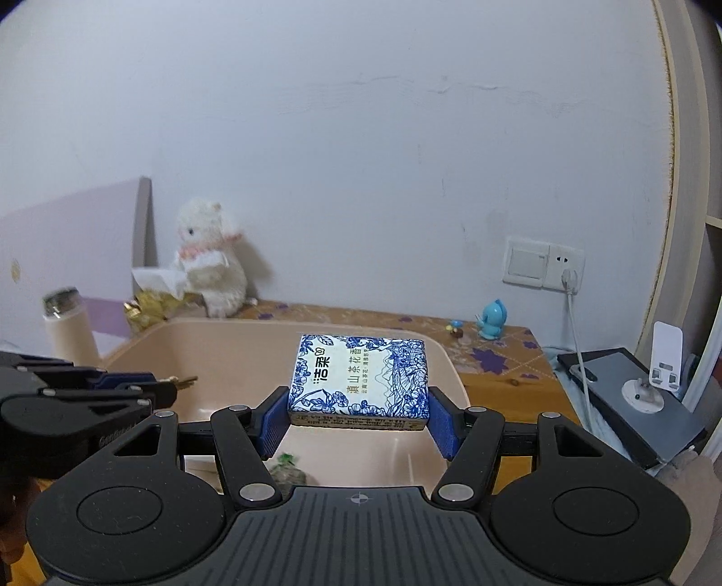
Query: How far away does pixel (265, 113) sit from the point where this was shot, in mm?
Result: 557 millimeters
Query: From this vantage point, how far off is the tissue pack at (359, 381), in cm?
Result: 13.4 centimeters
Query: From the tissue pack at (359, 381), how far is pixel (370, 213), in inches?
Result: 20.6 inches
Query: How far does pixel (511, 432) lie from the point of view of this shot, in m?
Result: 0.087 meters
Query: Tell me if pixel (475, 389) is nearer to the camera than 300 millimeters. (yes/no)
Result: no
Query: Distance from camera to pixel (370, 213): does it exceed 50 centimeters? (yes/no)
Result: yes
